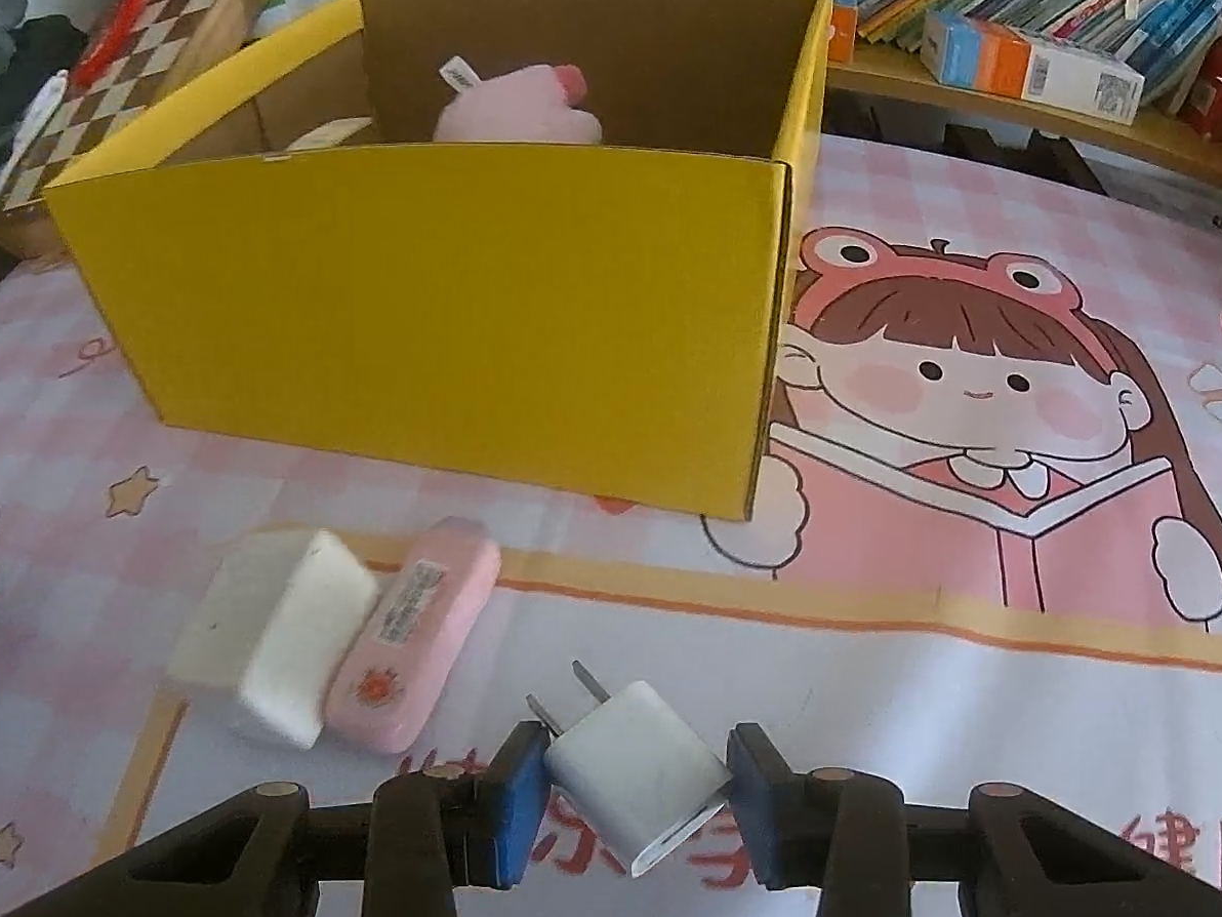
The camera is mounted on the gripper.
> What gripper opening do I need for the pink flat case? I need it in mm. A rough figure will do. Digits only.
26
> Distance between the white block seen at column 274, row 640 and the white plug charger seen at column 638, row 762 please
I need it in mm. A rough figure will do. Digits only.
97
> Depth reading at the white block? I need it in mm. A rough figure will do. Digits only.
172
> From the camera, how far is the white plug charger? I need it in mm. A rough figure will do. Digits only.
136
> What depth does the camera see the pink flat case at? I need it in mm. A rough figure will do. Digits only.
191
